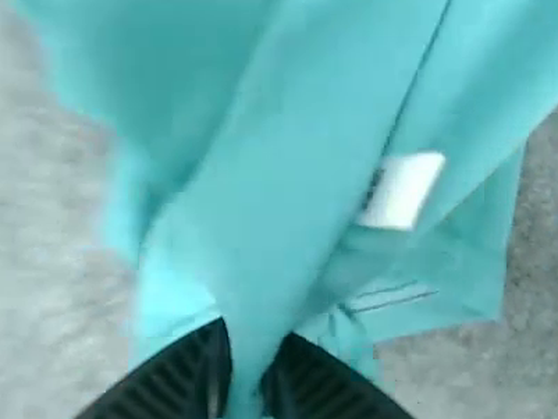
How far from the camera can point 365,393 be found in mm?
105

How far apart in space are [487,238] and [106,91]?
116 millimetres

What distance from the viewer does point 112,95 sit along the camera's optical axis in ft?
0.59

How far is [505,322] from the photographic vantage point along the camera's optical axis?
19.2 cm

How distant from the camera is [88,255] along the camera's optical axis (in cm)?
20.9

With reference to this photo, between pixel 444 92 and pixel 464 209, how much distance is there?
3.4 cm

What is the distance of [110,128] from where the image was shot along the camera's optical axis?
18.7 cm

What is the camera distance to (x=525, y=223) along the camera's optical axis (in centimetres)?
18.3

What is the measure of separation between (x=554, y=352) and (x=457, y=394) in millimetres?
33

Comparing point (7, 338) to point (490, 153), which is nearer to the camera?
point (490, 153)

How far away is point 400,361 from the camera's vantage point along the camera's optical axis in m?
0.20

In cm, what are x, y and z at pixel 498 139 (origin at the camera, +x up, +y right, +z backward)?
(1.8, 5.6, -16.1)

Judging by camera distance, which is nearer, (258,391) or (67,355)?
(258,391)

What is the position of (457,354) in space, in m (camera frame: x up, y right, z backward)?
(-0.046, 0.056, -0.197)

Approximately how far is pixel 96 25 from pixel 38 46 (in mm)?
28

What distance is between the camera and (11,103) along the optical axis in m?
0.20

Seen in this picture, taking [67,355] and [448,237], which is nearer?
[448,237]
